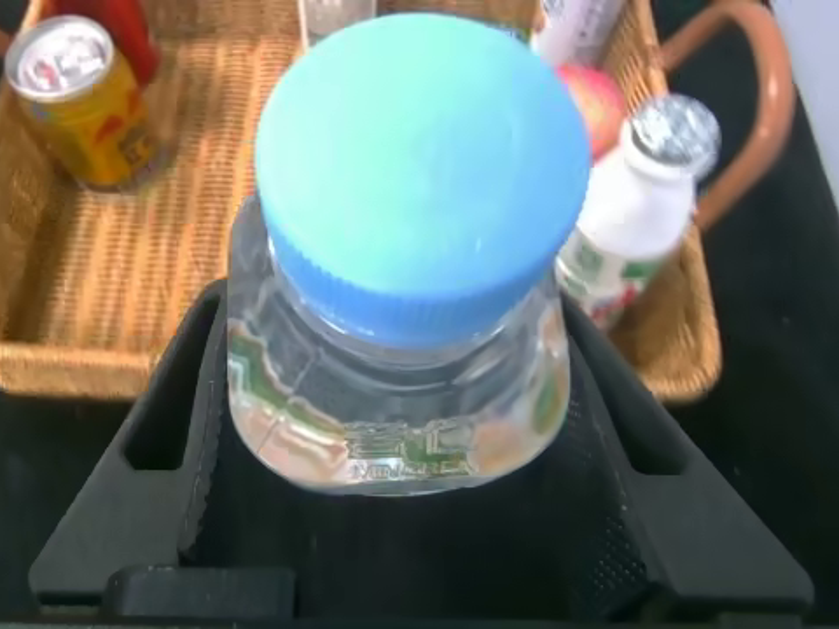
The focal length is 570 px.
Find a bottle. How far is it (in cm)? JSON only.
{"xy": [401, 359], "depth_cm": 8.6}
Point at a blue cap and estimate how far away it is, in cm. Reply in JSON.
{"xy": [423, 140], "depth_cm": 7.1}
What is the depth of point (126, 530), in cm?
8.1
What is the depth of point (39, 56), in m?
0.32
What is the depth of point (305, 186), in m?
0.07
